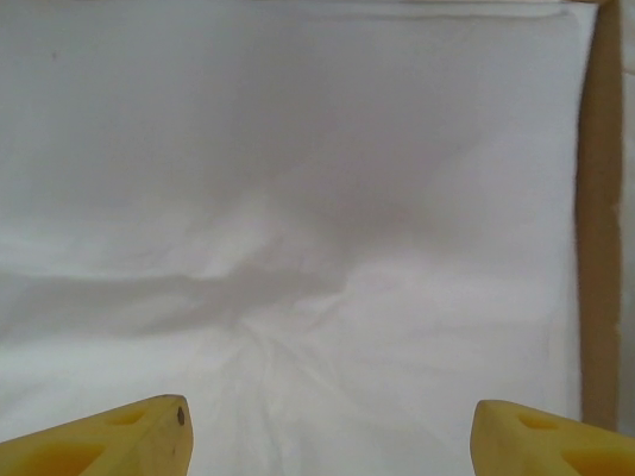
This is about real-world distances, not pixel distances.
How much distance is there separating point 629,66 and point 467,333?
15.1cm

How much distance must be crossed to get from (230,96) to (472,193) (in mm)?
80

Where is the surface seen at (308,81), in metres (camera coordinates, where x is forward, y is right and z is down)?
(0.148, -0.003, -0.049)

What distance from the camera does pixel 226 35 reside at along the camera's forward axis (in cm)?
14.1

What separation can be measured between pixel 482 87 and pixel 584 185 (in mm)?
46

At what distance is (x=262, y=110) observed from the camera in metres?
0.146

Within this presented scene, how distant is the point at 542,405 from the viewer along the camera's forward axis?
147 mm

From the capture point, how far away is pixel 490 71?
0.146 meters

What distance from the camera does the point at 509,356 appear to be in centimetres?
14.6

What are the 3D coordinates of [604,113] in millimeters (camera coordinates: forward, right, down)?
(146, 91, -39)

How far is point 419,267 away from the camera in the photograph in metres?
0.143

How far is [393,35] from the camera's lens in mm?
150

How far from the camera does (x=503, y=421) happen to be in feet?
0.254

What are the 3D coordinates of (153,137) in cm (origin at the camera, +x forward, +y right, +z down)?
(14.4, -5.0, -3.0)

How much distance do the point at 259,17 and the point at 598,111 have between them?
0.110m

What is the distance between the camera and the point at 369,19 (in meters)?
0.151

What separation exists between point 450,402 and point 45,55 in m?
0.163

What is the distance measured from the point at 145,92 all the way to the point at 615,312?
0.160m
